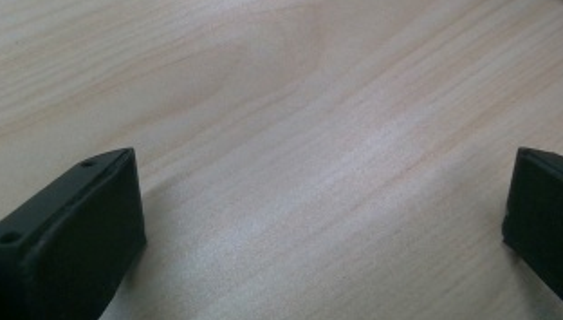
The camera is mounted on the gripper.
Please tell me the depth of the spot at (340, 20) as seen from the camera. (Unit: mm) About 128mm.
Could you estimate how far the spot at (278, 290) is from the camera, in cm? 9.4cm or so.
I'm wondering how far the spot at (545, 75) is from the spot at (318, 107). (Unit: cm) Straight line: 7.2cm.
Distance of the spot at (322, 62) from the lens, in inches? It's about 4.8in away.
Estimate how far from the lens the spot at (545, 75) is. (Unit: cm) Maybe 11.8cm.
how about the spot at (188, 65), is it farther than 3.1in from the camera yes
